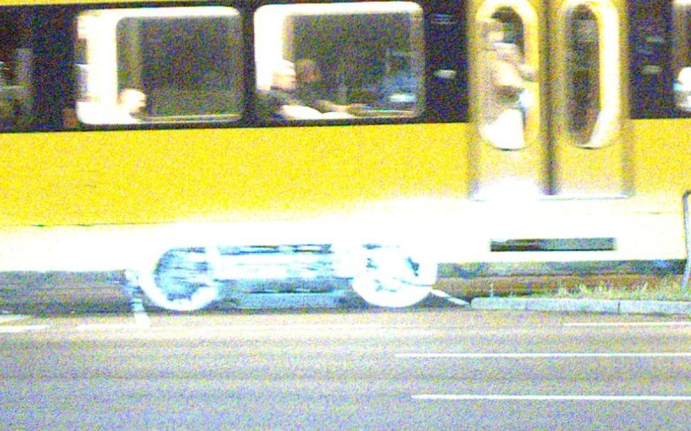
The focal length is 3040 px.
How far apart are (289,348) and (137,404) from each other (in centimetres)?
475

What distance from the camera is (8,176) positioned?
93.2ft

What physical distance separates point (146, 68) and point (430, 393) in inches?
363

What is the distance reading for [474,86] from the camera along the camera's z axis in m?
29.6

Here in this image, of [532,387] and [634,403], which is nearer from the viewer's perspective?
[634,403]

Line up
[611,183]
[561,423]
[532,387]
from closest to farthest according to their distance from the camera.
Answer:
[561,423]
[532,387]
[611,183]

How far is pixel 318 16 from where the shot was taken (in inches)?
1118

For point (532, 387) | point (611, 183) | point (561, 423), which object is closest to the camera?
point (561, 423)

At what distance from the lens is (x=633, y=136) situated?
2808cm

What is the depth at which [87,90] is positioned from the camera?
30884mm

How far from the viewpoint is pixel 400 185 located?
28.2 meters

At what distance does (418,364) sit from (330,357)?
33.7 inches

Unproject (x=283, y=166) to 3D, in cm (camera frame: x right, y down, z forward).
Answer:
(-57, -46, 2825)

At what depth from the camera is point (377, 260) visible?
28.5 m

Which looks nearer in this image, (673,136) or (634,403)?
(634,403)

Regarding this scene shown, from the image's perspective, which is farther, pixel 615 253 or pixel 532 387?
pixel 615 253

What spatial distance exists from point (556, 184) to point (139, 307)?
13.6ft

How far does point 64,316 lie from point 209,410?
10768 millimetres

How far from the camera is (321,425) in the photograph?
17638mm

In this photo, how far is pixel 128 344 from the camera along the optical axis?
79.9 feet

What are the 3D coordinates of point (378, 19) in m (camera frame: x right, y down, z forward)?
(0.31, -1.80, 28.11)

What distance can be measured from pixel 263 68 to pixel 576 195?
10.4 ft

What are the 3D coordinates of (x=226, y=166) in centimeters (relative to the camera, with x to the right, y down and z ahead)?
(-111, -46, 2826)
